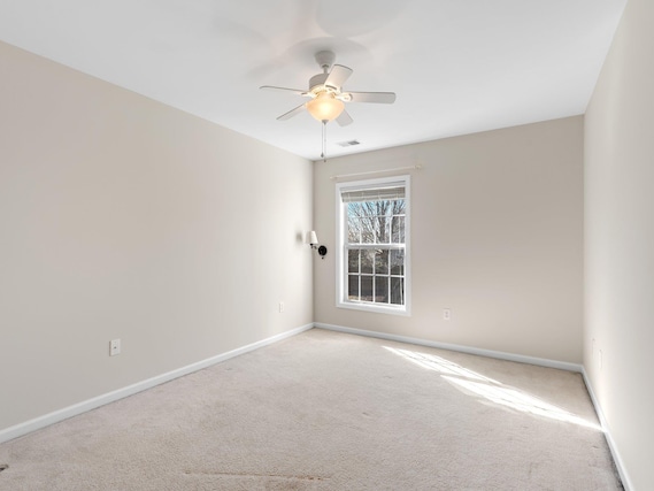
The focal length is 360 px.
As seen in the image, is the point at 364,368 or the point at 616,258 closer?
the point at 616,258

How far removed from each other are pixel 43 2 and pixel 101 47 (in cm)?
41

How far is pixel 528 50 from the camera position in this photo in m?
2.32

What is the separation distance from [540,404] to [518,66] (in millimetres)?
2469

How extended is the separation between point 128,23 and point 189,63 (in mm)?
475

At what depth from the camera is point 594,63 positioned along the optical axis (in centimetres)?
251

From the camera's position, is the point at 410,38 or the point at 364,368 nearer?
the point at 410,38

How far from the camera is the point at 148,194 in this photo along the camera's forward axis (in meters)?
2.95

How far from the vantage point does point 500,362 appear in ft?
12.2

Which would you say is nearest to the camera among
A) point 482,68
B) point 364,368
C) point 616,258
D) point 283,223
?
point 616,258

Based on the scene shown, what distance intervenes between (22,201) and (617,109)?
11.9ft

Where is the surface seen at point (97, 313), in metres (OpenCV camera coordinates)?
(-1.72, 0.51, 2.59)

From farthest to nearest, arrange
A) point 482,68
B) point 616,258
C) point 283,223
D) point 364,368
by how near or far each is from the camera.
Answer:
point 283,223 → point 364,368 → point 482,68 → point 616,258

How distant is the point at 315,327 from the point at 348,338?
27.7 inches

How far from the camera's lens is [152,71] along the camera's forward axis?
8.21 feet

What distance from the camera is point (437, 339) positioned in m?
4.21

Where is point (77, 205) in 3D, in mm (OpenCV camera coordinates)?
(-1775, -286, 2462)

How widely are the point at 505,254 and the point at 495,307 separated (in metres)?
0.57

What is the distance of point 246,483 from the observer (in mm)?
1795

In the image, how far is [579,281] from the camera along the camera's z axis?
3.48 meters

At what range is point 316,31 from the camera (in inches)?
80.9

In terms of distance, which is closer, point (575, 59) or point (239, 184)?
point (575, 59)

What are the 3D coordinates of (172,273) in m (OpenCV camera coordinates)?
(-1.39, 0.25, 3.17)
